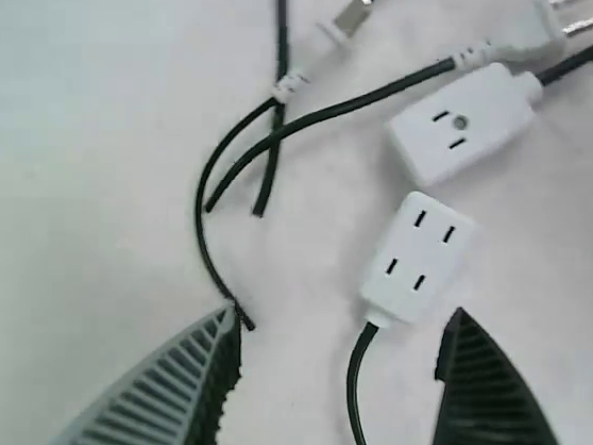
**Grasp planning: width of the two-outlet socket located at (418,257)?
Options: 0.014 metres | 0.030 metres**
0.030 metres

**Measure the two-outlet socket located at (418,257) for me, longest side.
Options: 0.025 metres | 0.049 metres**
0.049 metres

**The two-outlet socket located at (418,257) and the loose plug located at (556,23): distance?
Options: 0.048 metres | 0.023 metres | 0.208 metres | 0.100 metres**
0.100 metres

